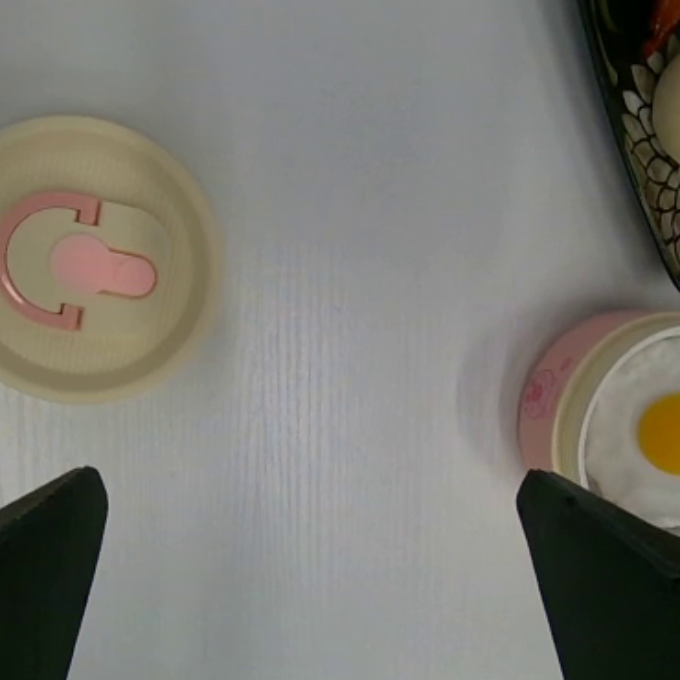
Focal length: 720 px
<question>Which side of the lid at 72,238, right or left in the camera view, faces away from the egg at 677,416?
(a) left
(b) right</question>
<answer>(a)</answer>
<question>If the lid tows the egg at 677,416 behind it, which way is the pair heading in the image, left or right?
(a) left
(b) right</question>
<answer>(a)</answer>
